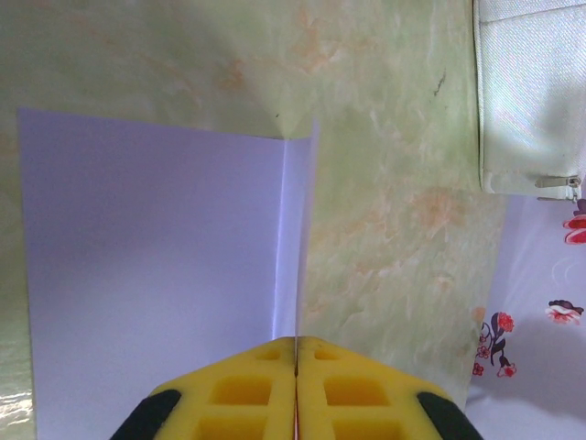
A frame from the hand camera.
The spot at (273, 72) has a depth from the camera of 15.2 centimetres.
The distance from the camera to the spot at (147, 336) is 12.6 centimetres.
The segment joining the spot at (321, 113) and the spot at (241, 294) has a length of 9.7 centimetres.
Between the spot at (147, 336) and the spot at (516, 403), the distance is 66.0 centimetres.
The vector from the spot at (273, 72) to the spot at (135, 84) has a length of 6.1 centimetres.
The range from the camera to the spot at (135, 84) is 11.0 centimetres.
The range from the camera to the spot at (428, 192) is 30.4 centimetres.
